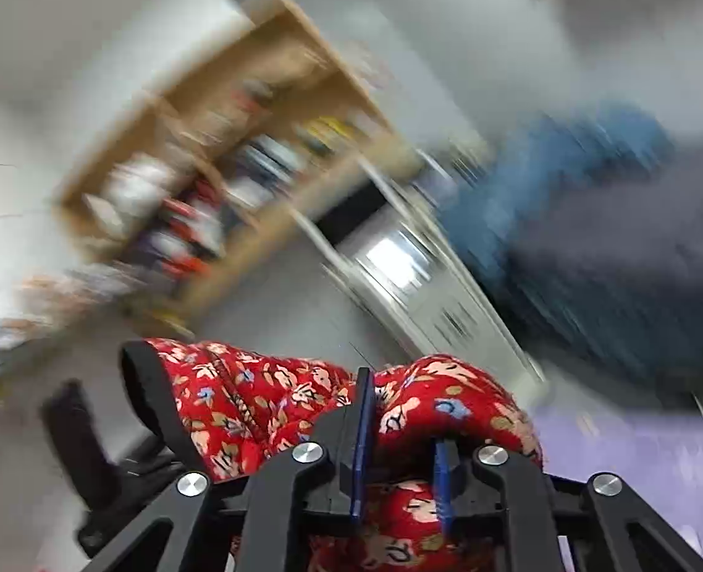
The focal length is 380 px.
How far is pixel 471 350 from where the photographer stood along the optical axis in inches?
54.50

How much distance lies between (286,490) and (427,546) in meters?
0.04

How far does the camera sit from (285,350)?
182.6 centimetres

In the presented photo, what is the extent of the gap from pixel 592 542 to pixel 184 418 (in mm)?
145

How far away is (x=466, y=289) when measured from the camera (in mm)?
1354

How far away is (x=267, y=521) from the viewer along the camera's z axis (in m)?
0.07

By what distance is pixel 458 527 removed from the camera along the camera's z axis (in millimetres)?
69

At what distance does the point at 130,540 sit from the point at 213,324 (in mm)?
1782

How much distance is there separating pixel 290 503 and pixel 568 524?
61 mm

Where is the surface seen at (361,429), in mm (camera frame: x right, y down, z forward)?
(2, 37, 95)

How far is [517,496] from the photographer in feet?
0.21

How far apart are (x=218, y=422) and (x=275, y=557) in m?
0.09

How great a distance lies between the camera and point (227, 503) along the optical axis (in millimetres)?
76

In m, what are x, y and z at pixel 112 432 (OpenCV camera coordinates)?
(-0.849, 0.497, 1.066)

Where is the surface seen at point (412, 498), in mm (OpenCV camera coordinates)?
(15, 56, 89)

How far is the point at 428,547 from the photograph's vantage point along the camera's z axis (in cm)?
8.0

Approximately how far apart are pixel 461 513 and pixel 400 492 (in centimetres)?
2.5

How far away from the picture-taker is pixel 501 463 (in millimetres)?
76
